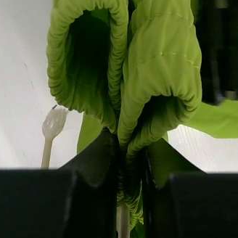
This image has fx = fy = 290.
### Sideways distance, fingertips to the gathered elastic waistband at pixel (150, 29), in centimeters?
Right by 0.7 centimeters.

